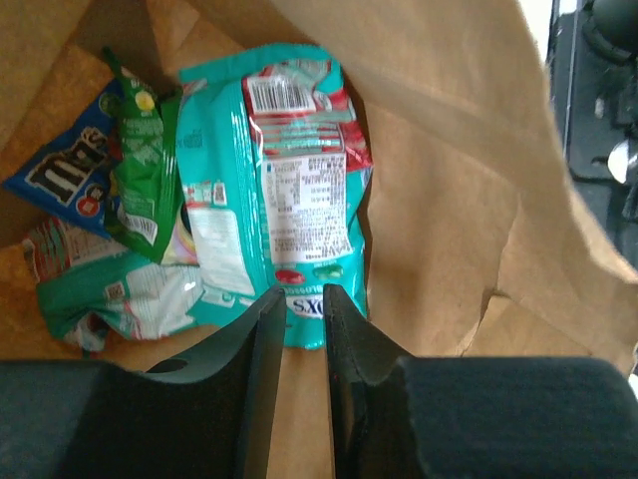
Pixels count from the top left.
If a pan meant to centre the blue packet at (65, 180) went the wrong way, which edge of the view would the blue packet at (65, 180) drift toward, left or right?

left

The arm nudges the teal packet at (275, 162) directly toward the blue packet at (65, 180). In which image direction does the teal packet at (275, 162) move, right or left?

left

